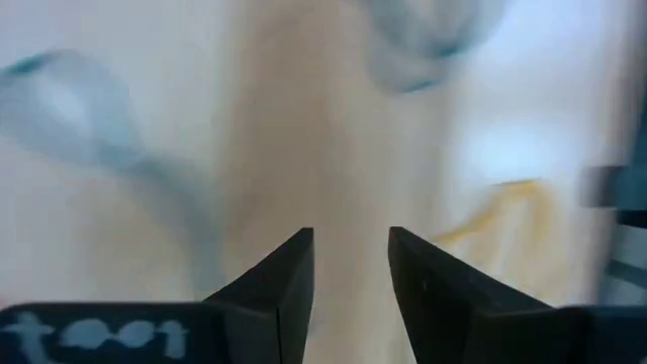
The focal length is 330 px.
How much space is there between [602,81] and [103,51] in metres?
0.266

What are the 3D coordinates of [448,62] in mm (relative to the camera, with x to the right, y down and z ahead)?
(61, -61, 161)

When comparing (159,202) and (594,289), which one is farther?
(594,289)

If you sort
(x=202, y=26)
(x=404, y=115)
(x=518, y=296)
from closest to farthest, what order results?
(x=518, y=296), (x=202, y=26), (x=404, y=115)

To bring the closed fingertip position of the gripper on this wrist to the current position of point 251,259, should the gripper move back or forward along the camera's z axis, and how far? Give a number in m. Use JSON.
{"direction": "forward", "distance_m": 0.030}

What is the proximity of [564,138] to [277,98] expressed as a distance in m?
0.177

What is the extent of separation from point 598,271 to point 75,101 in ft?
1.031

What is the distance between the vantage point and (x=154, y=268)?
12.7cm

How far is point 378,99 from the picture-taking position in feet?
0.495

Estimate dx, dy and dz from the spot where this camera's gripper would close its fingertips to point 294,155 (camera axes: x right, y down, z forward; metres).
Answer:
(-0.023, -0.032, 0.031)

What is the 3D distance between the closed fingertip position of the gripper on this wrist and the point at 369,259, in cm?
5.5

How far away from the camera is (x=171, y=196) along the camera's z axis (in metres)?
0.126

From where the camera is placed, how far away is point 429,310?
0.077 meters

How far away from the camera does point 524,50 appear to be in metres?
0.178

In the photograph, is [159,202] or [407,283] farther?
[159,202]

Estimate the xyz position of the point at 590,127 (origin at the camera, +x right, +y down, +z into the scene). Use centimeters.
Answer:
(16.8, -3.6, 20.5)

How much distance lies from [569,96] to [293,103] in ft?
0.560

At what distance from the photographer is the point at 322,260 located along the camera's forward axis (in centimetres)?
15.2

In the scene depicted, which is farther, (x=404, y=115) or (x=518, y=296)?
(x=404, y=115)

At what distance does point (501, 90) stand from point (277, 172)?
12.9 centimetres

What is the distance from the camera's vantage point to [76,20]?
109 mm

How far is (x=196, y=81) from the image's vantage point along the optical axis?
124mm

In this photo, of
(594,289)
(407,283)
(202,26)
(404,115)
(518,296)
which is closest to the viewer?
(518,296)

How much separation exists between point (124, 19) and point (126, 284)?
0.097 m

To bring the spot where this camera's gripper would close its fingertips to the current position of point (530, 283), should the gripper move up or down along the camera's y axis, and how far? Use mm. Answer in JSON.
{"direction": "down", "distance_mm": 43}

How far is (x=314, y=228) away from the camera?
0.148 m

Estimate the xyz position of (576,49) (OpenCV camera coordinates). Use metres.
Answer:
(0.148, -0.080, 0.191)
